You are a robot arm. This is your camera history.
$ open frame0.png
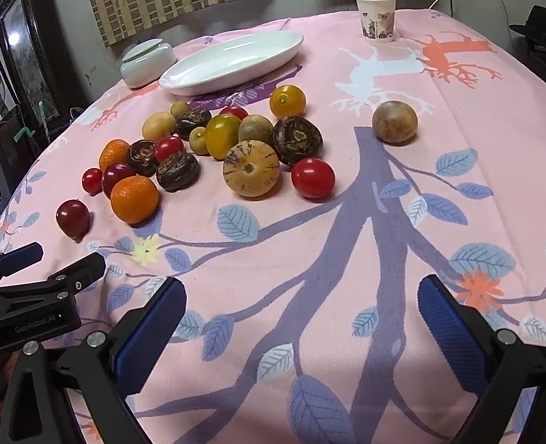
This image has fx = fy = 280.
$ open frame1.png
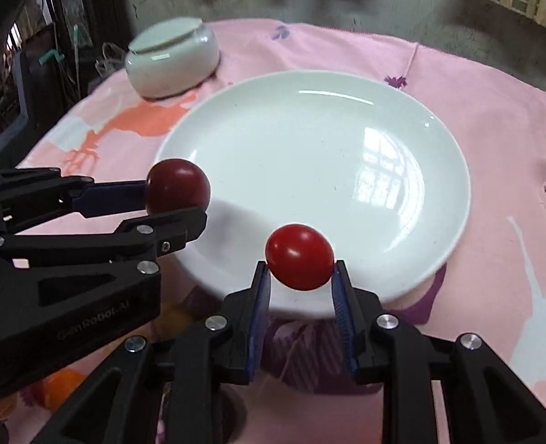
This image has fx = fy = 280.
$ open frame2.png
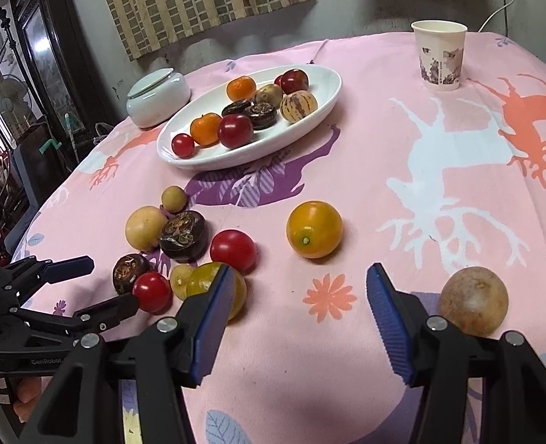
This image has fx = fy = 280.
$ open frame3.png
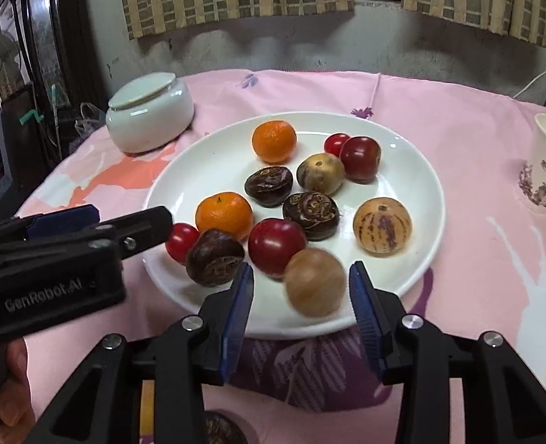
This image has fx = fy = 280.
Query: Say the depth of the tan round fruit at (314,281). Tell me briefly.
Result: Somewhere near 14.3 centimetres.
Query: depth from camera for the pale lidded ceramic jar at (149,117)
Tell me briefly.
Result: 32.5 centimetres or so.
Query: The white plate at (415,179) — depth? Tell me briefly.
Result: 22.0 centimetres or so.
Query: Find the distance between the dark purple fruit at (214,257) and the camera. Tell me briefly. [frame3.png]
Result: 17.2 centimetres or so.
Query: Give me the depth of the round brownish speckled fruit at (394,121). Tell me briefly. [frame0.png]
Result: Somewhere near 19.9 centimetres.
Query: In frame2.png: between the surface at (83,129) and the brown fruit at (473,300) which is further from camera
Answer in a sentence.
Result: The surface at (83,129) is farther.
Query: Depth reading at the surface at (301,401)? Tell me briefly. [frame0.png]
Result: 11.5 centimetres.
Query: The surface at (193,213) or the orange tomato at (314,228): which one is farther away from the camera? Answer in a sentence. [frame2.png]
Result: That would be the surface at (193,213).
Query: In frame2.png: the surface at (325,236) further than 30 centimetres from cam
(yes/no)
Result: No.
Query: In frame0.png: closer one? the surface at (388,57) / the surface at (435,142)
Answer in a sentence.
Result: The surface at (435,142) is closer.
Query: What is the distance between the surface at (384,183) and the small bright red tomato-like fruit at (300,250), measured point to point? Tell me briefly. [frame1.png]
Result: Approximately 13.6 centimetres.
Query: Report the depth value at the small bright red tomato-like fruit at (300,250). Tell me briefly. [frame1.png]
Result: Around 11.0 centimetres.
